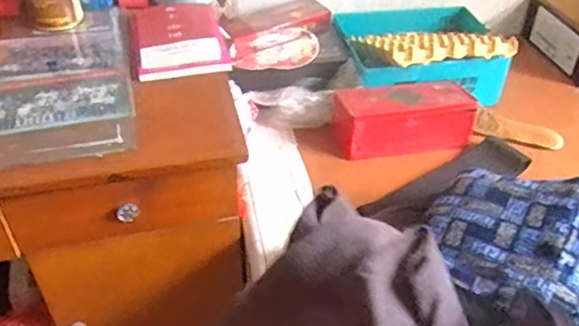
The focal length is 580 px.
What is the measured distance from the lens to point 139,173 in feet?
2.90

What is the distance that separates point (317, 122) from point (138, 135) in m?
0.43

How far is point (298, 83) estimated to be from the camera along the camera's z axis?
1.26 m

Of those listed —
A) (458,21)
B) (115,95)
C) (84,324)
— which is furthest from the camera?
(458,21)

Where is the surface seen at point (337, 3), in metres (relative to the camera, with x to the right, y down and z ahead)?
(0.117, -0.389, 1.418)

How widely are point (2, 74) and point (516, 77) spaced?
3.807ft

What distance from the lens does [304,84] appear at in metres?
1.26

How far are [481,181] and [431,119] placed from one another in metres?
0.30

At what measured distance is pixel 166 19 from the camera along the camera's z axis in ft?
3.71

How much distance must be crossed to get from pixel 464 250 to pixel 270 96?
55.9cm

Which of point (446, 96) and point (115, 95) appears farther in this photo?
point (446, 96)

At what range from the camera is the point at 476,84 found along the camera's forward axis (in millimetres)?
1301

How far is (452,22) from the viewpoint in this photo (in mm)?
1467

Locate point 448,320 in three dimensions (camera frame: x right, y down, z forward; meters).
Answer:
(0.061, 0.061, 0.223)

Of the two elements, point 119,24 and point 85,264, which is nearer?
point 85,264

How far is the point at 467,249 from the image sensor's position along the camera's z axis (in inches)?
33.22

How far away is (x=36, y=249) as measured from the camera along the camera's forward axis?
0.97 m

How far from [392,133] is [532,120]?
1.200ft

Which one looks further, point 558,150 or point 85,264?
point 558,150

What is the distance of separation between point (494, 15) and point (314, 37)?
0.56m

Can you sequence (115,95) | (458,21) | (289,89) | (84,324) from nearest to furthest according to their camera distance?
(115,95), (84,324), (289,89), (458,21)

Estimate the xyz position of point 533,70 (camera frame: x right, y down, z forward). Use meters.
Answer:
(0.617, -0.233, 1.470)

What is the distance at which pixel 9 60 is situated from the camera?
1.07 metres
